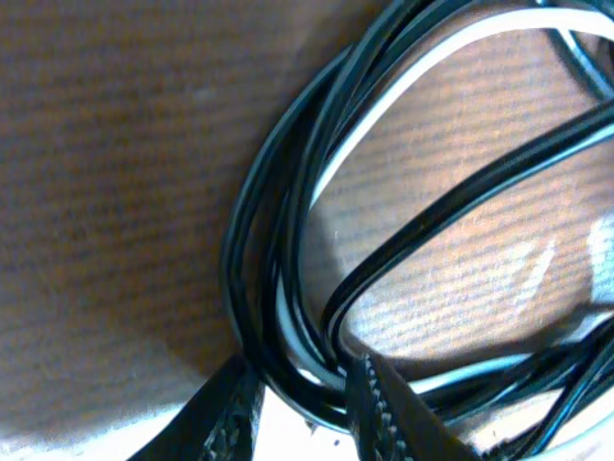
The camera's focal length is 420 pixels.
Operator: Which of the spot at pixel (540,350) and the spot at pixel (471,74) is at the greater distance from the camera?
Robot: I'd go with the spot at pixel (540,350).
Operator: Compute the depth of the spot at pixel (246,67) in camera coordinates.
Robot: Depth: 7.6 centimeters.
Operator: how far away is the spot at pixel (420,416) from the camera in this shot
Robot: It's about 6.6 centimeters away.
